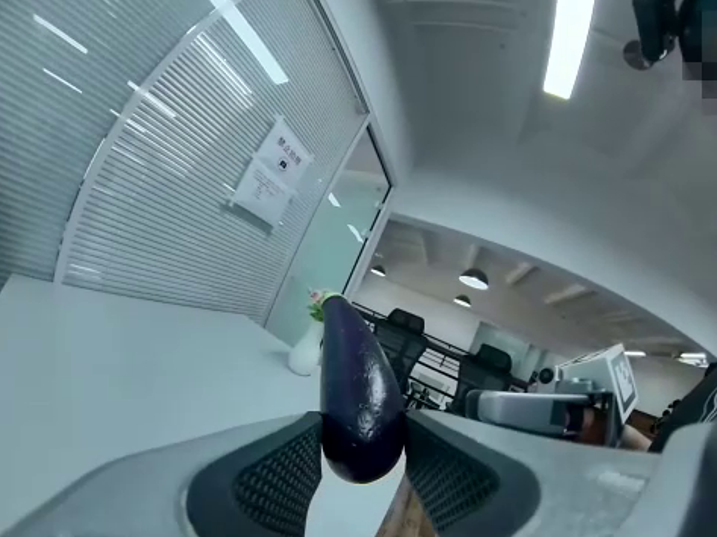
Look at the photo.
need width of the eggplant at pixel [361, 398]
About 1.5 inches.

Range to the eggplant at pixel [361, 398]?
About 4.0 inches.

